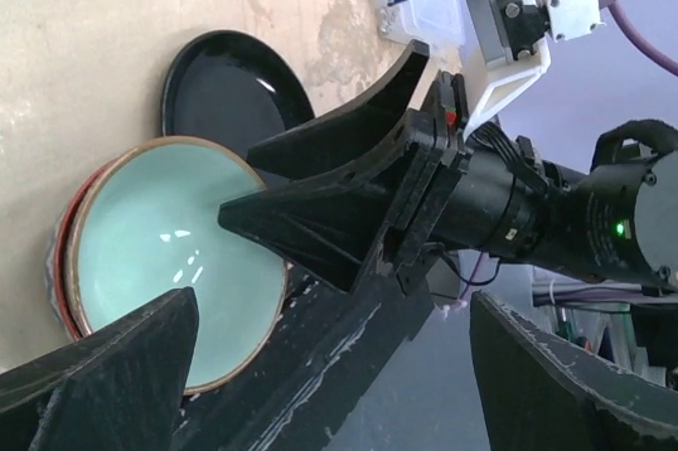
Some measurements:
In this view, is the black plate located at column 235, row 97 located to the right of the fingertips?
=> No.
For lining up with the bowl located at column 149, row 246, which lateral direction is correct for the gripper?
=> Left.
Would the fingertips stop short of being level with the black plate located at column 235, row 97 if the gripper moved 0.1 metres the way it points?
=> Yes.
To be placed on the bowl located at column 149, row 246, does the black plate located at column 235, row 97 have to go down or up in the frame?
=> Down.
